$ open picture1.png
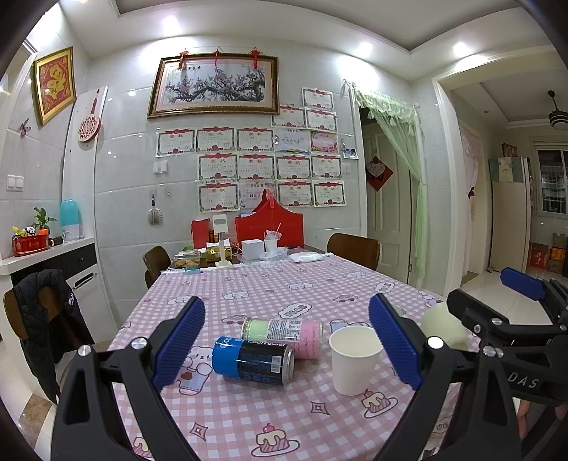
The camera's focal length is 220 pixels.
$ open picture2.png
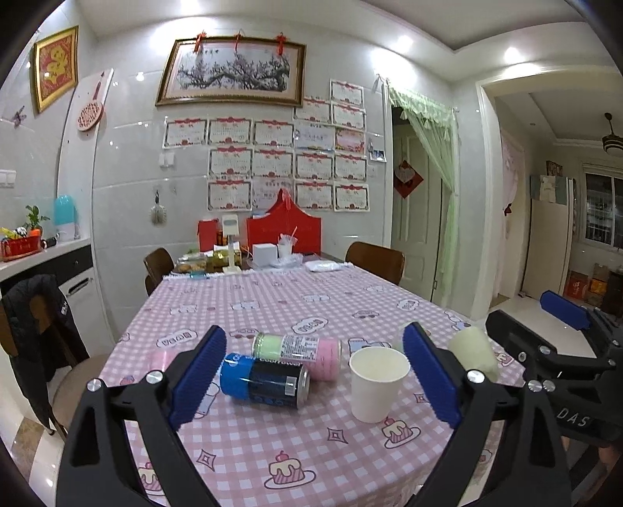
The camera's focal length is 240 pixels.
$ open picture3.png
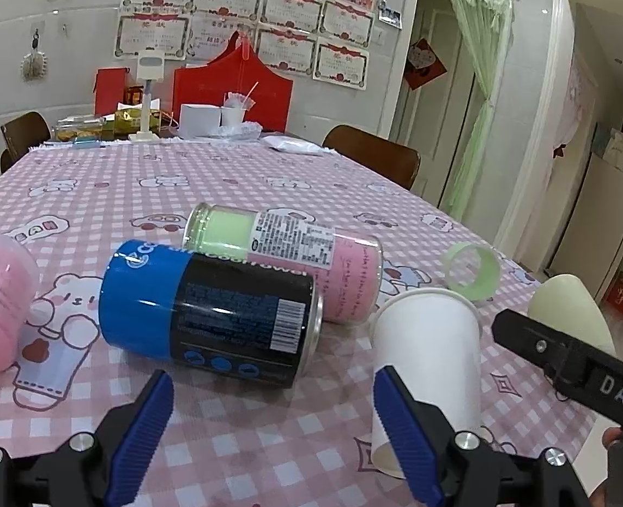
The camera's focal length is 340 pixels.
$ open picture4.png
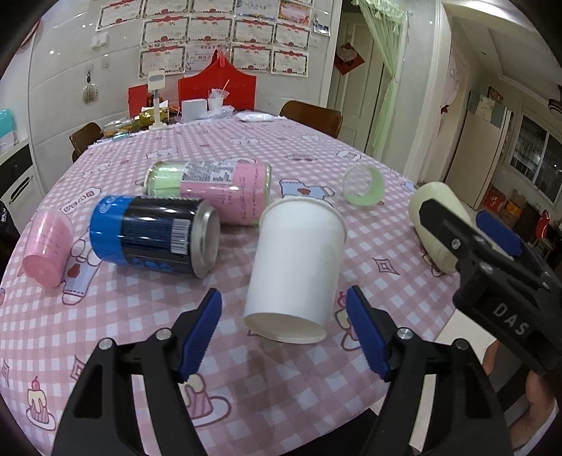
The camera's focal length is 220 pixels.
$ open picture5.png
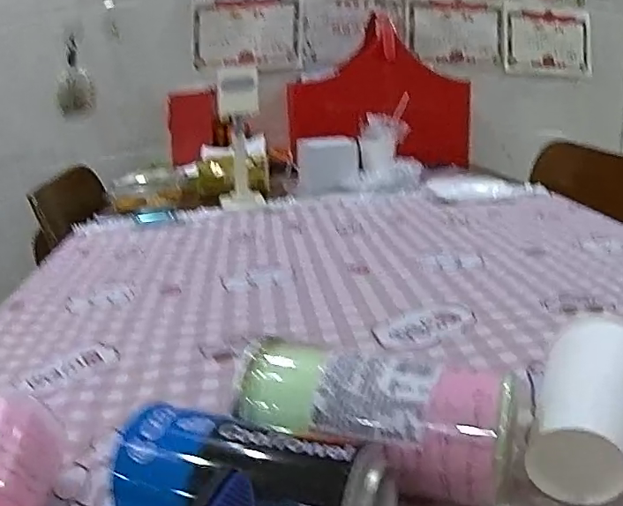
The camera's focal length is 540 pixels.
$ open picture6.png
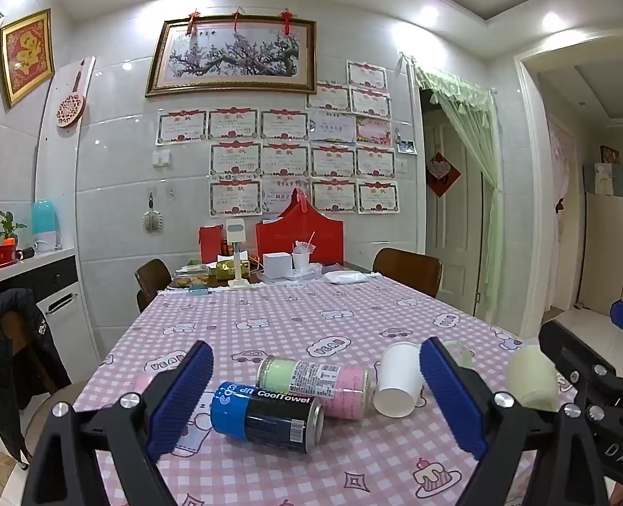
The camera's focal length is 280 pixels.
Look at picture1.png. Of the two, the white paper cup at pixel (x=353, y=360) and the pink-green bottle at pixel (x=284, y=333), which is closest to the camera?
the white paper cup
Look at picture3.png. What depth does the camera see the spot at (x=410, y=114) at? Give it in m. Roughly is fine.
2.3 m
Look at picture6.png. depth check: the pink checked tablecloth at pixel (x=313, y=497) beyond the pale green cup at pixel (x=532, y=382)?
no
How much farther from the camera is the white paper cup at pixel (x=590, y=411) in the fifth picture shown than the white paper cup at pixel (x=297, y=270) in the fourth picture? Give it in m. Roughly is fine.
0.1 m
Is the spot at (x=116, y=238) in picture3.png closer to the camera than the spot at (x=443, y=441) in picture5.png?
no
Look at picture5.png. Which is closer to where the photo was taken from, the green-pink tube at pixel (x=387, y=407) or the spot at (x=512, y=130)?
the green-pink tube at pixel (x=387, y=407)
